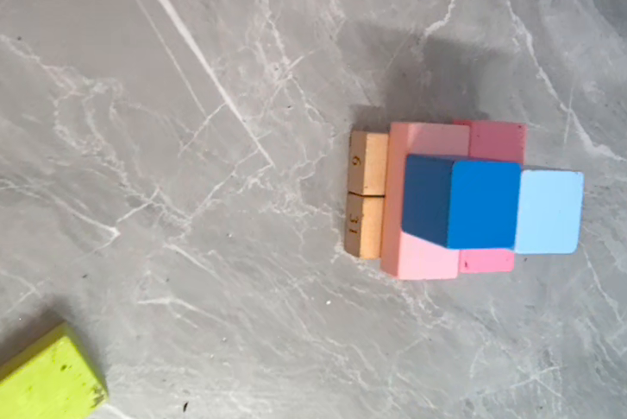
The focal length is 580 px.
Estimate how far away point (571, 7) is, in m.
0.286
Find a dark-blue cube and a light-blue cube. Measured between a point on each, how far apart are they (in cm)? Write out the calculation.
Dark-blue cube: at (459, 194), depth ≈ 20.6 cm
Light-blue cube: at (550, 191), depth ≈ 21.7 cm
Offset across the image ≈ 3.9 cm
Depth offset = 21.7 - 20.6 = 1.1 cm
Total distance = √(offset across the image² + depth offset²) = √(3.9² + 1.1²) = 4.1 cm
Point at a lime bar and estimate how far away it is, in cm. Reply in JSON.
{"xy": [39, 396], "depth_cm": 21.3}
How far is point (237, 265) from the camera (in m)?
0.247
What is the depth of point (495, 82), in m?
0.277
